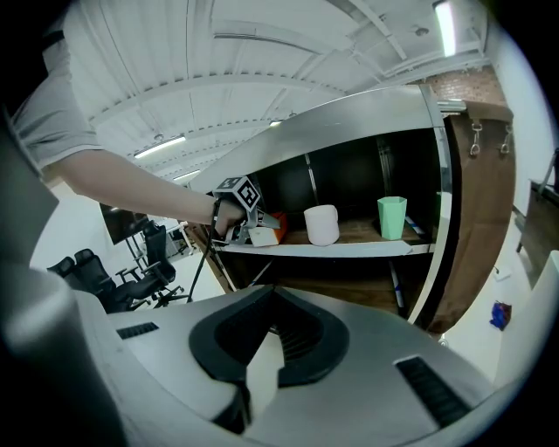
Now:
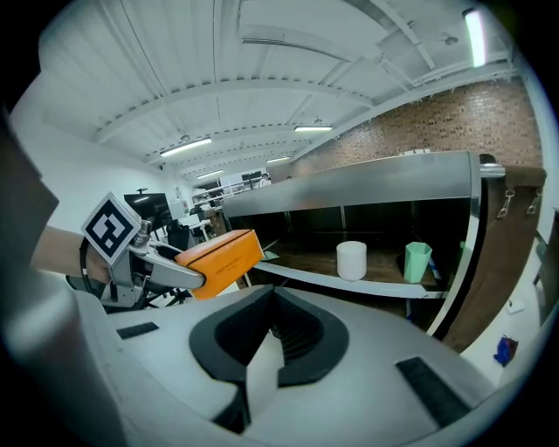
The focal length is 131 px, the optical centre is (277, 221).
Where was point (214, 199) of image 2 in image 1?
hidden
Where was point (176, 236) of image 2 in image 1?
[154, 238]
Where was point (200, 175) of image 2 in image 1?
[176, 177]
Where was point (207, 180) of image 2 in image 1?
[184, 181]
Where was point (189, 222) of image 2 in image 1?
[167, 224]
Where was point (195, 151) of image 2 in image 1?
[169, 151]
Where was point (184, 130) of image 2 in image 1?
[158, 129]
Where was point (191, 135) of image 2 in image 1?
[165, 134]
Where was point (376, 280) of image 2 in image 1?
[352, 242]
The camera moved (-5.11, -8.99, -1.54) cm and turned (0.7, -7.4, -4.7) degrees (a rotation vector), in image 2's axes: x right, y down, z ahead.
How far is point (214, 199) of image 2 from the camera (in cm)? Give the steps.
Match in image 1: hidden, so can't triangulate
Depth by eye ≈ 452.1 cm
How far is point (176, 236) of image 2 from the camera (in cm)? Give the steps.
Match in image 1: (154, 238)
Lens distortion: too large to triangulate
Depth by eye ≈ 143.5 cm
